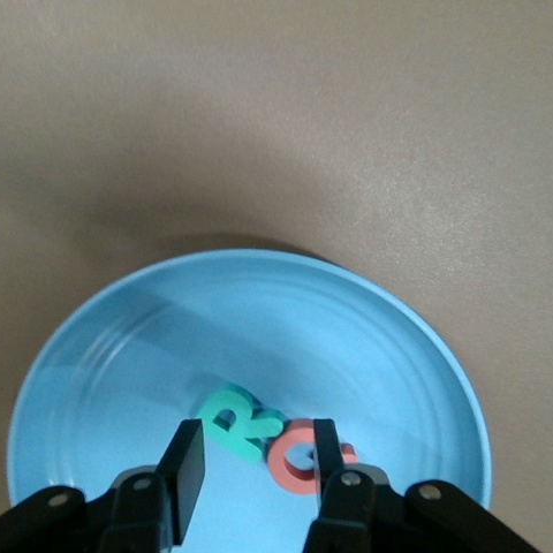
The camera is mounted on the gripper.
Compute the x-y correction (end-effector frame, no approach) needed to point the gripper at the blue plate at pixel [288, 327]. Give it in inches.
To center the blue plate on the tool axis, the gripper moves 0.5 inches to the right and 1.4 inches up.
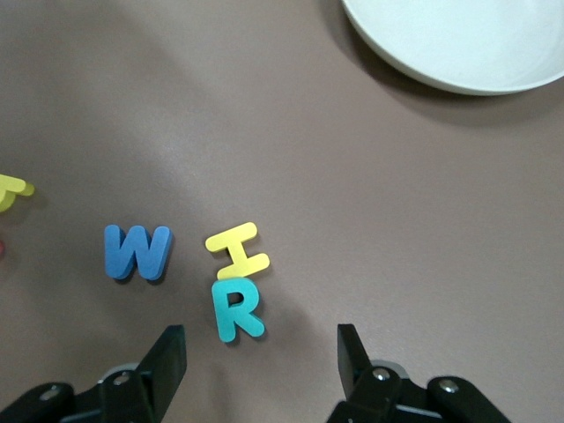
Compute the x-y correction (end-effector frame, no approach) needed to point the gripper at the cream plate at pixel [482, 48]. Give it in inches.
To center the cream plate on the tool axis, the gripper moves 6.4 inches to the right and 6.8 inches up.
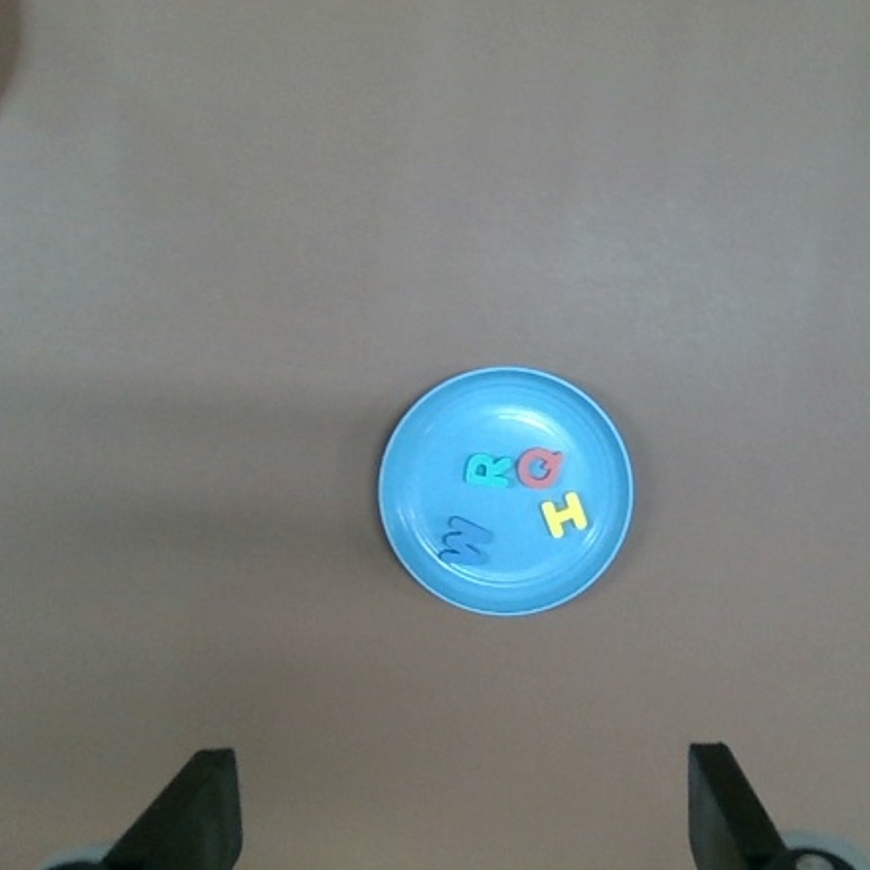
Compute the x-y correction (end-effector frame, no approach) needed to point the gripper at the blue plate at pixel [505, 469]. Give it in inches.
To center the blue plate on the tool axis, the gripper moves 0.2 inches to the right and 0.6 inches up.
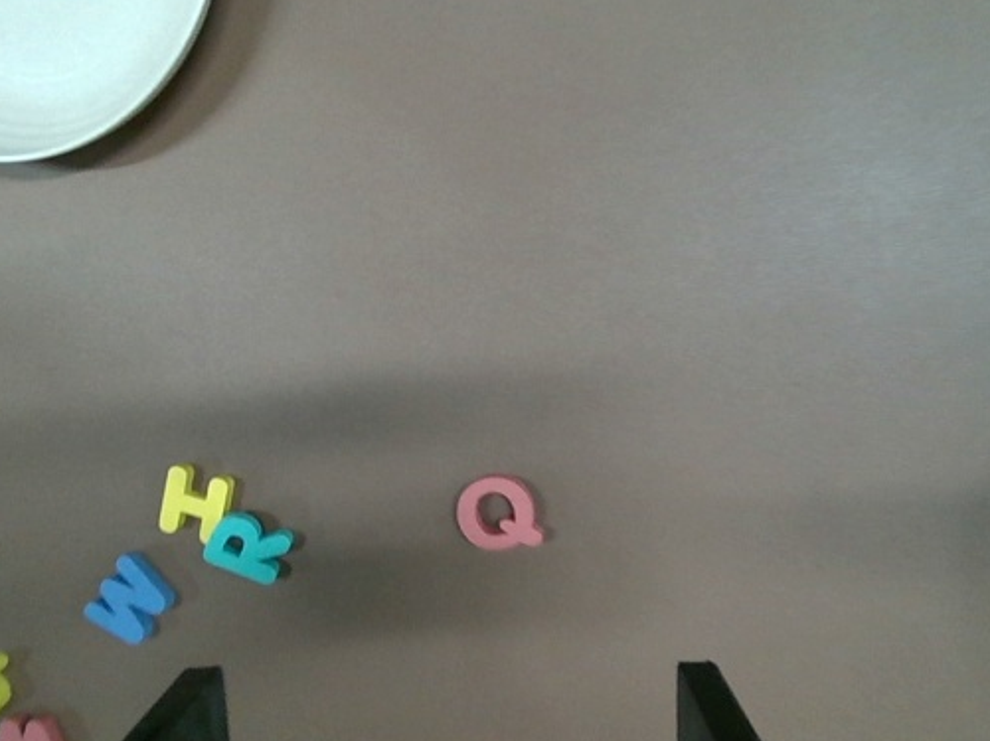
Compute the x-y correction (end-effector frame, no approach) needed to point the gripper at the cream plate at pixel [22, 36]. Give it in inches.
To center the cream plate at pixel [22, 36] on the tool axis, the gripper moves 7.9 inches to the left and 7.8 inches up.
